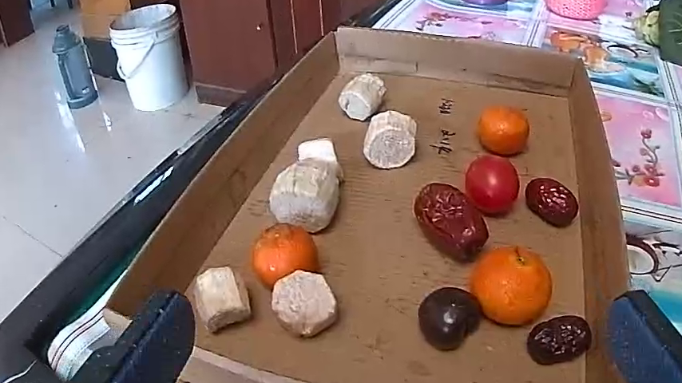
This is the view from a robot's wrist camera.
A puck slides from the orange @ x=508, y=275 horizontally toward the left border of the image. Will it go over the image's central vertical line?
Yes
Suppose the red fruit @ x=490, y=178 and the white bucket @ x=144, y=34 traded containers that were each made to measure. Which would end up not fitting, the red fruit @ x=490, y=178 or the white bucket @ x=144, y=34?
The white bucket
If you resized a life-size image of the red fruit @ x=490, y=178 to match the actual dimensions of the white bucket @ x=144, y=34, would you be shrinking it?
No
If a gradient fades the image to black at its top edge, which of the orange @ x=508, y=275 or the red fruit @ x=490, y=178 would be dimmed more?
The red fruit
